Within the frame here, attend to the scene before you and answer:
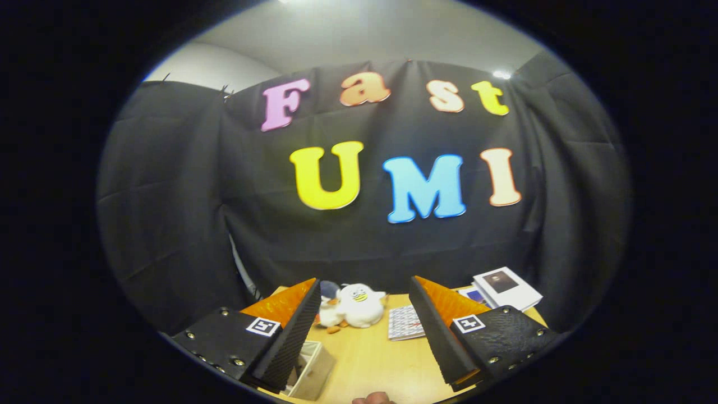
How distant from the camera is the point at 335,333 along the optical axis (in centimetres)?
50.5

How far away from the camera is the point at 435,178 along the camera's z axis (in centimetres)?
74.4

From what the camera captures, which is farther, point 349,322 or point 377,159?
point 377,159

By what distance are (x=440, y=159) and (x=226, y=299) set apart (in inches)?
57.07

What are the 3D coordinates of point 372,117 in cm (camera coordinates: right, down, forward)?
(3.5, -48.3, 74.9)

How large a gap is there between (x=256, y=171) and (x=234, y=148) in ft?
0.840

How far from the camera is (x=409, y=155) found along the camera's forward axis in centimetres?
75.2

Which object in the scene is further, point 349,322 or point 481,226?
point 481,226

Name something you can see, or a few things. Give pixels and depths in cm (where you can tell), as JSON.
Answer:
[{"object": "white plush duck", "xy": [356, 306], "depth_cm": 51.4}, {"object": "wooden table", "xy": [369, 359]}, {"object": "small pale open box", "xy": [312, 370]}, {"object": "printed card", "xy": [405, 322], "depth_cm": 48.2}, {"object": "white booklet", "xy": [507, 287], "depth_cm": 41.1}]

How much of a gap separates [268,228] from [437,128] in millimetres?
1007

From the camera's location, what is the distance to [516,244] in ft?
2.359

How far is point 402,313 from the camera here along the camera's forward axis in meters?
0.536

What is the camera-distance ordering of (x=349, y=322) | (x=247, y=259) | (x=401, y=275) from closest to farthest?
(x=349, y=322)
(x=401, y=275)
(x=247, y=259)

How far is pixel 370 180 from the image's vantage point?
2.565 ft

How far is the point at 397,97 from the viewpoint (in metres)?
0.722

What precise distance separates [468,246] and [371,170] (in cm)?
60.5

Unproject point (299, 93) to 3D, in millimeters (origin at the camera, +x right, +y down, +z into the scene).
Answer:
(-353, -718, 760)

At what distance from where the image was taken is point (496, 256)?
0.742 metres
